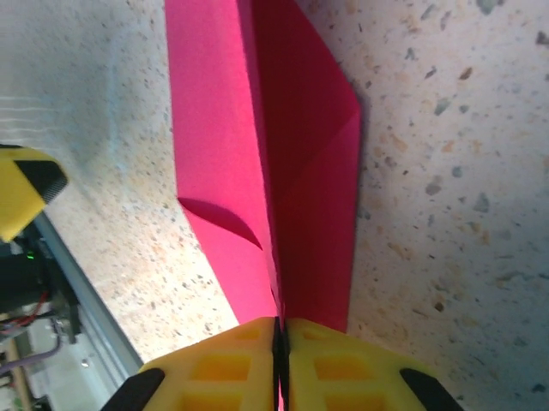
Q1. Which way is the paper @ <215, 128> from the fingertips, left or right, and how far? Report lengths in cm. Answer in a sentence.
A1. The side offset from the fingertips to the paper @ <215, 128> works out to 2.3 centimetres to the left.

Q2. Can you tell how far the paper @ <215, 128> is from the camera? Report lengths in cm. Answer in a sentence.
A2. From the viewpoint of this photo, the paper @ <215, 128> is 11.8 centimetres away.

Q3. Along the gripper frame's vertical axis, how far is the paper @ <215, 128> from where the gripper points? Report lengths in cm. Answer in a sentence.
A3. In the gripper frame, the vertical correction needed to align with the paper @ <215, 128> is 4.5 centimetres up.

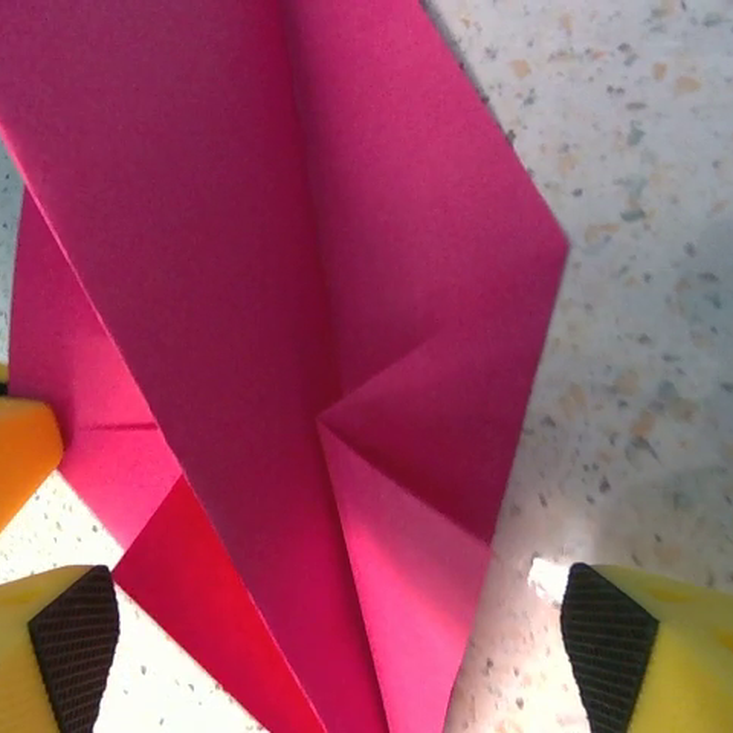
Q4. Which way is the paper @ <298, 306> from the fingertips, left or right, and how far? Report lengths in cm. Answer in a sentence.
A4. The side offset from the fingertips to the paper @ <298, 306> works out to 0.8 centimetres to the left.

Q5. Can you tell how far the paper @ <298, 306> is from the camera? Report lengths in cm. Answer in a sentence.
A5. From the viewpoint of this photo, the paper @ <298, 306> is 11.2 centimetres away.

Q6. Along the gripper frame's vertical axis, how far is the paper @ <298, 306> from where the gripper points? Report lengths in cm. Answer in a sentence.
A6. In the gripper frame, the vertical correction needed to align with the paper @ <298, 306> is 3.4 centimetres up.

